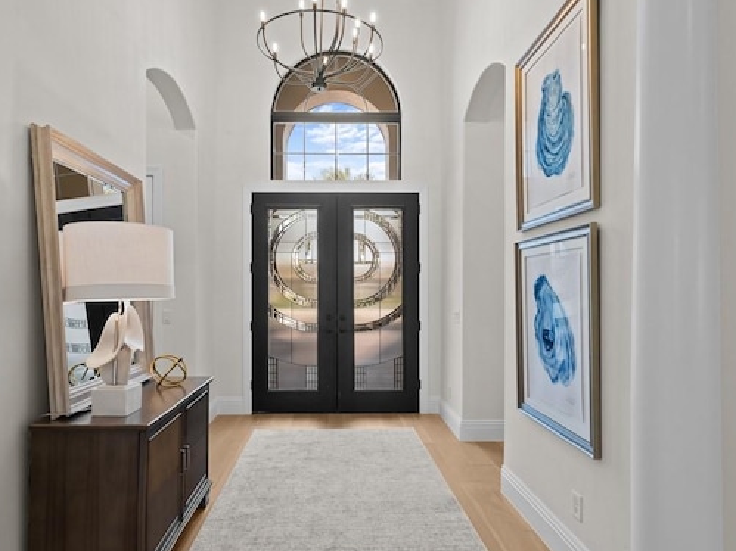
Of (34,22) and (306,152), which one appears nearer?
(34,22)

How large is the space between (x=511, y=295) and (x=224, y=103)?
11.2 ft

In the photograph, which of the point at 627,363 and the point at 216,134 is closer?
the point at 627,363

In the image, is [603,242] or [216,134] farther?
[216,134]

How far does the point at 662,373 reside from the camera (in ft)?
4.44

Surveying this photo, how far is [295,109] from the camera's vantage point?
212 inches

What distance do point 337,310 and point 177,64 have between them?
8.14 ft

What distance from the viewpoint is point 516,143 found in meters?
3.10

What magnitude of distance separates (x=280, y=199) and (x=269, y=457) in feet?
8.04

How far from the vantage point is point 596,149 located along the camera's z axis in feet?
7.06

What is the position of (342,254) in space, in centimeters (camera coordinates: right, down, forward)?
(-24, -20, 522)

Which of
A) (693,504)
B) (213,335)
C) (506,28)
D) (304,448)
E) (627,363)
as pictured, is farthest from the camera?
(213,335)

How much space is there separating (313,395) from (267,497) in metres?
2.15

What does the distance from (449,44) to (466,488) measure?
371 centimetres

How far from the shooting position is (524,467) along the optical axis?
2924 millimetres

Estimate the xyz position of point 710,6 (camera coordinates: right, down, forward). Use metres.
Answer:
(0.79, -0.62, 1.33)

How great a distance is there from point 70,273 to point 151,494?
2.87 feet

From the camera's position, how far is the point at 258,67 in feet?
17.4

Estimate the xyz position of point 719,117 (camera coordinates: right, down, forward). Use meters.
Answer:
(0.83, -0.38, 1.37)

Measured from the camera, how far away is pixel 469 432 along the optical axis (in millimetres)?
4324

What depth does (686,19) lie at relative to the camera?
134cm

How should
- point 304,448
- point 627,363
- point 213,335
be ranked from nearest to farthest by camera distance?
point 627,363, point 304,448, point 213,335

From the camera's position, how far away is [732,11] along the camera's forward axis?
1404mm
